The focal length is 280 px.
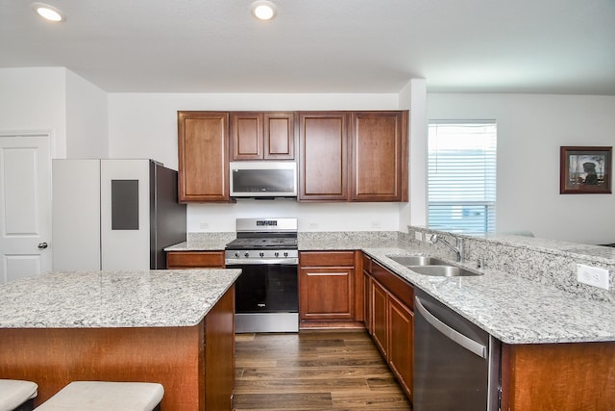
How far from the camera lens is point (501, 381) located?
0.99m

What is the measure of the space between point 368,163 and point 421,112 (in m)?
0.76

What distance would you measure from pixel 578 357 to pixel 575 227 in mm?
3399

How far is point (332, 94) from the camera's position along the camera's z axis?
10.9 ft

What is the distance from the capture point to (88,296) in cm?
125

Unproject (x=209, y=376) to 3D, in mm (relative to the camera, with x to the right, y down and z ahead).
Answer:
(-439, 762, 1252)

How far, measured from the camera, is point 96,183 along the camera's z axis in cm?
252

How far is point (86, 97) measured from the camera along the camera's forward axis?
294 cm

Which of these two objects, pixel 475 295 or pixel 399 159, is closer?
pixel 475 295

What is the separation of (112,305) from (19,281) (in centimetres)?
87

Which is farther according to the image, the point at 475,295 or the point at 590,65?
the point at 590,65

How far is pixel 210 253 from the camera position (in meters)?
2.80

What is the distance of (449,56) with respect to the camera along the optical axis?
8.16 feet

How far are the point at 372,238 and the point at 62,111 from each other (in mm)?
3436

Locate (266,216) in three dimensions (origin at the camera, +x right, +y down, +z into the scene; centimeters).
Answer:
(-49, 13, 336)

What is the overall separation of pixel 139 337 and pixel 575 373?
161 cm

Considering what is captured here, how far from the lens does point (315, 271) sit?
286 centimetres

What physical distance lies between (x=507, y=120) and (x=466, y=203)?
1113 mm

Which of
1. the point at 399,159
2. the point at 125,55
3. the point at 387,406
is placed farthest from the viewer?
the point at 399,159

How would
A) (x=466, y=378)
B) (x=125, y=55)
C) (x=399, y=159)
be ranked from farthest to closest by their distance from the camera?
(x=399, y=159)
(x=125, y=55)
(x=466, y=378)

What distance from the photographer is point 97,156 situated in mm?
3094

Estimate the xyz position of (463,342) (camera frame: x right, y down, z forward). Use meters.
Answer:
(0.62, 0.54, 1.12)

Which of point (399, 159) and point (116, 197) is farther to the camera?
point (399, 159)
